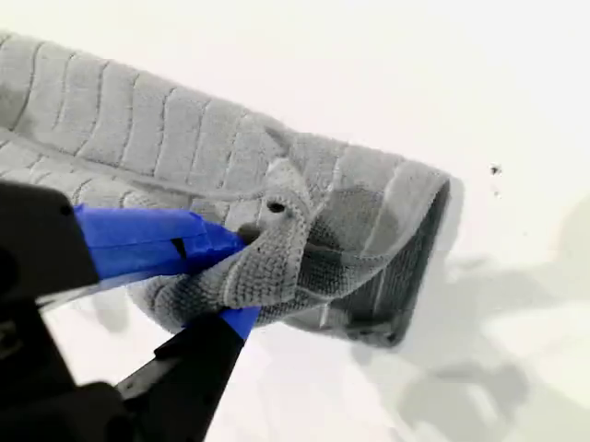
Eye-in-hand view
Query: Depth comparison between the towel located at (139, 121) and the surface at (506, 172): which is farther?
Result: The farther one is the towel located at (139, 121).
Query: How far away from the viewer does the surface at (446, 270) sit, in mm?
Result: Around 187 mm.
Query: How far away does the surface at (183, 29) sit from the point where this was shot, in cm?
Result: Around 21.1 cm.
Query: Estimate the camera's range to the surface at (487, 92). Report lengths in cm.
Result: Looks like 16.3 cm.
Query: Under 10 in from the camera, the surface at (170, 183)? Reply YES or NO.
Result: YES
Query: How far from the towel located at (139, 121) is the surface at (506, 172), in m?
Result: roughly 0.167 m
